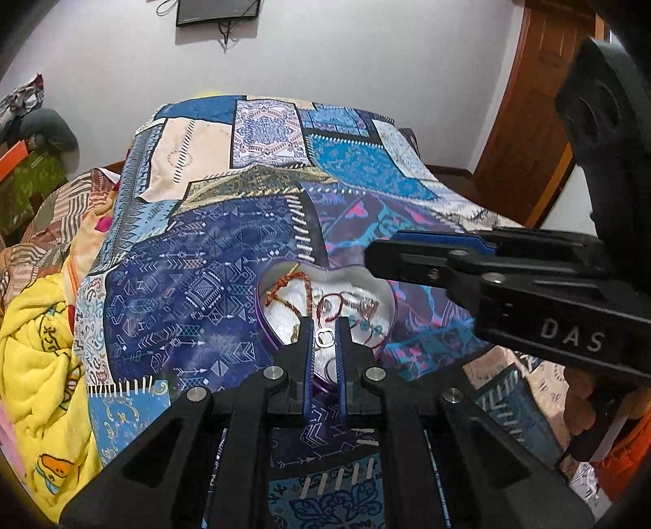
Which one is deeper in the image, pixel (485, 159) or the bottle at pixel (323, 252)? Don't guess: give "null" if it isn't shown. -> null
Guess how far the heart-shaped purple box is from the lens. Don't guess: give "null" if it isn't shown. -> 14.8 cm
